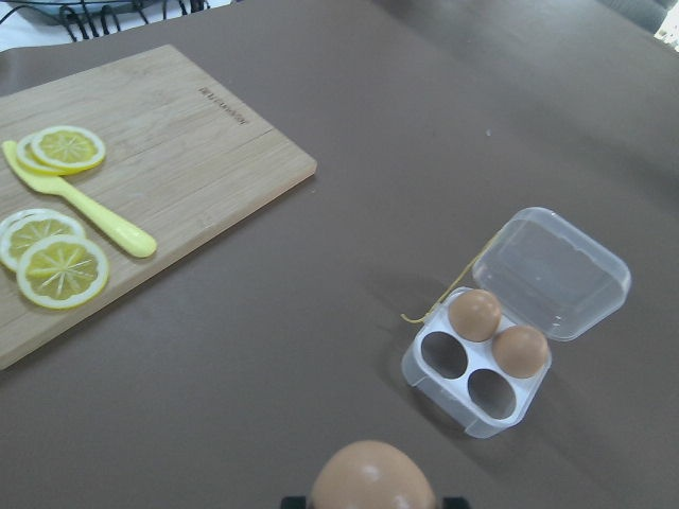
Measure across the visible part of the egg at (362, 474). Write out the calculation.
Real span: about 3.5 cm
Endpoints: (318, 474), (423, 474)
Span in pixels = 423 - 318 = 105 px
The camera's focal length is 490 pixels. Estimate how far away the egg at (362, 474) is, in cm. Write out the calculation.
Depth = focal length * real span / span in pixels = 490 * 3.5 / 105 = 16.3 cm
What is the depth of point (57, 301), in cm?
34.9
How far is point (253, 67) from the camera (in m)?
0.62
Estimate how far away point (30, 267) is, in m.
0.35
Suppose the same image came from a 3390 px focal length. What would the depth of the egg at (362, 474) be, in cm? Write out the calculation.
Depth = focal length * real span / span in pixels = 3390 * 3.5 / 105 = 113.0 cm
